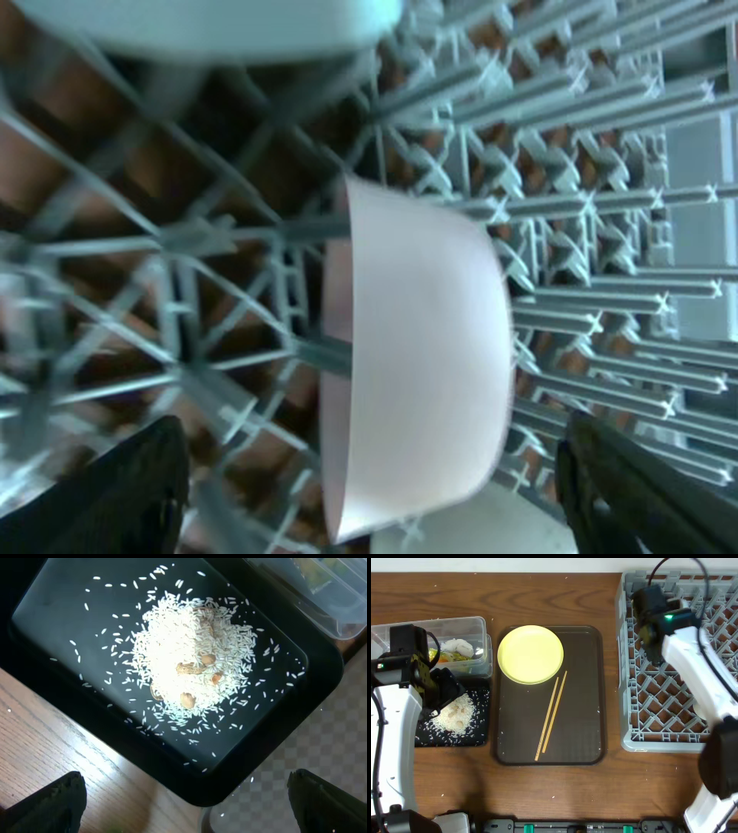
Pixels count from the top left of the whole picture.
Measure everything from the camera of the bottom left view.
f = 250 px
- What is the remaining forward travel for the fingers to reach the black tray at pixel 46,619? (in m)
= 0.166
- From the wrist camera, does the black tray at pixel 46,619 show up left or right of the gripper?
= left
